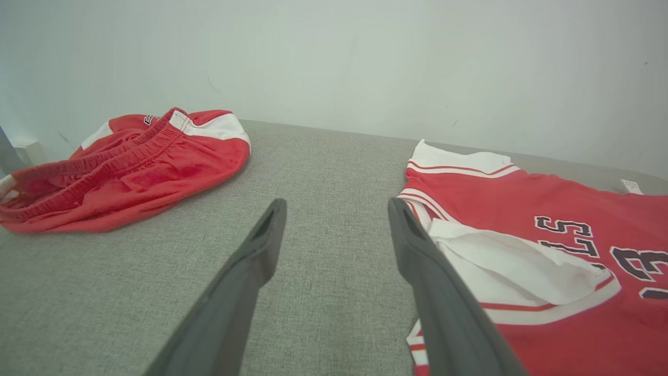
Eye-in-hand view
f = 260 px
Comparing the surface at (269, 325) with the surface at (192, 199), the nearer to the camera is the surface at (269, 325).
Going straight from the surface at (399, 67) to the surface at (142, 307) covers 59.9 centimetres.
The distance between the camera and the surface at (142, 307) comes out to 17.4 centimetres.
